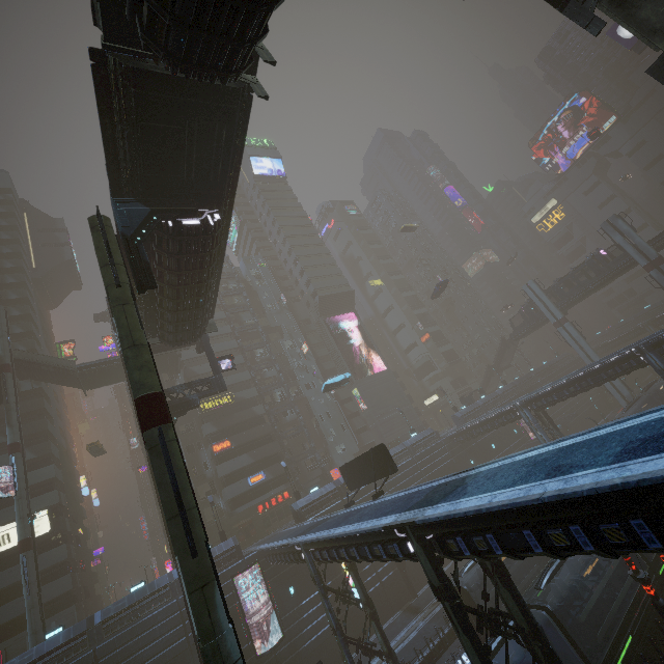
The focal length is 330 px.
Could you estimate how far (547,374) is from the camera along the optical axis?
67750mm

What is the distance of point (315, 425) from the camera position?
58188 mm

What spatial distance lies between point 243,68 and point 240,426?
147 feet

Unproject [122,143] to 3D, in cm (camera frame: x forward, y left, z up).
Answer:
(1355, 853, 768)

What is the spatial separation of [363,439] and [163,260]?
49.8 m

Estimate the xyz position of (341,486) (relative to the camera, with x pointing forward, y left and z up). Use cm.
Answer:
(3981, -118, -1848)

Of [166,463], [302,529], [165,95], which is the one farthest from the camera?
[302,529]

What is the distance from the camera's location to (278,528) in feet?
144

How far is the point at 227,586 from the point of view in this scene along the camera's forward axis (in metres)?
30.5

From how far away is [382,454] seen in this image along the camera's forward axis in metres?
22.7

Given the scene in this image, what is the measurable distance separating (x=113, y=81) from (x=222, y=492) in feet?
148

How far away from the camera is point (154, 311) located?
2253 cm

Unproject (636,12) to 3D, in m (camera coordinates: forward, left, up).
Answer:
(14.93, -13.69, 14.35)

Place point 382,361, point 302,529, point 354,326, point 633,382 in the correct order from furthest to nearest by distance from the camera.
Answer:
point 633,382
point 354,326
point 382,361
point 302,529

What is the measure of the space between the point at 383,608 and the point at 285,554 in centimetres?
1583

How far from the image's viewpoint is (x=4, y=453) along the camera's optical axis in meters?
39.5

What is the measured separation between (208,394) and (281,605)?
21.7 metres

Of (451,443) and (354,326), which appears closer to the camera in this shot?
(451,443)

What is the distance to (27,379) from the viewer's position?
4438 centimetres

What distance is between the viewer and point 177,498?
867 centimetres

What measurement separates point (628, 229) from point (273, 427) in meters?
57.8

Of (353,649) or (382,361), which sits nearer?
(353,649)
